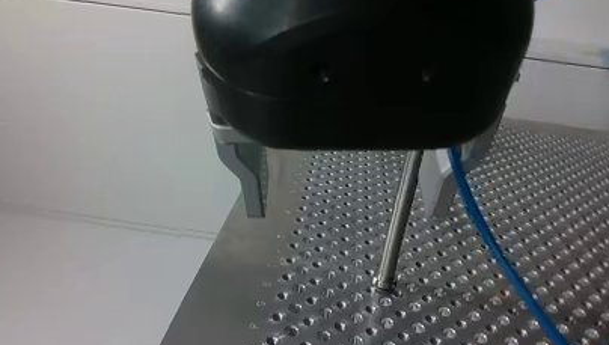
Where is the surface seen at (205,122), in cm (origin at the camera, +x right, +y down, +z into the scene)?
(-28.1, -14.1, 131.2)

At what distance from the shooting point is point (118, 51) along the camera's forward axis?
4.114 ft

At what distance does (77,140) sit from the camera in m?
1.394

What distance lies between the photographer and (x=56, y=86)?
132.4 centimetres

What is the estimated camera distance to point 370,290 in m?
0.326

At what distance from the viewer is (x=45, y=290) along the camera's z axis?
4.022 ft

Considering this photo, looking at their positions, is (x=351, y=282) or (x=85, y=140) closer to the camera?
(x=351, y=282)

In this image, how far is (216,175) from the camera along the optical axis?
138.5 centimetres

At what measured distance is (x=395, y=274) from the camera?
343mm

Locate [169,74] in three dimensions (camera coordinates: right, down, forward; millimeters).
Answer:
(-366, -266, 1262)

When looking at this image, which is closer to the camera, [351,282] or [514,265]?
[351,282]

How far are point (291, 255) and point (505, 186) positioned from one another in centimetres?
28.5

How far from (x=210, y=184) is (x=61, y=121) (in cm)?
46.9

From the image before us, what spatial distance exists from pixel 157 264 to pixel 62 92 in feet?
1.843

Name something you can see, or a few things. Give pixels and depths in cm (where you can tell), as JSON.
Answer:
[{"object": "thin upright post", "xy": [395, 222], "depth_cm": 30.4}, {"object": "counter", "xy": [576, 199], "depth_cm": 49.6}, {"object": "blue cable", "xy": [489, 238]}]

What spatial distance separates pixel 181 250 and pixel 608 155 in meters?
1.165

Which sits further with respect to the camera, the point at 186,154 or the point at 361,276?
the point at 186,154

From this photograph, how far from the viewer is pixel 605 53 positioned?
1165 millimetres
